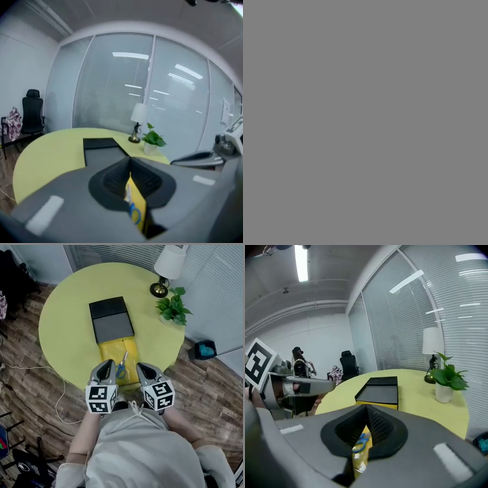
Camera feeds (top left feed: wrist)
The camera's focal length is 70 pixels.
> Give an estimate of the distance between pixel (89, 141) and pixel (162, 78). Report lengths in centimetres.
I'd say 107.4 cm.
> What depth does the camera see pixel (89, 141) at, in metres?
Close to 0.396 m.
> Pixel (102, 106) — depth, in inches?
38.8 in from the camera.
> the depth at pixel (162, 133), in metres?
It's 0.876 m away.
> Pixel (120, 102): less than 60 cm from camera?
No.
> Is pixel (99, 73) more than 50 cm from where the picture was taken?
Yes.
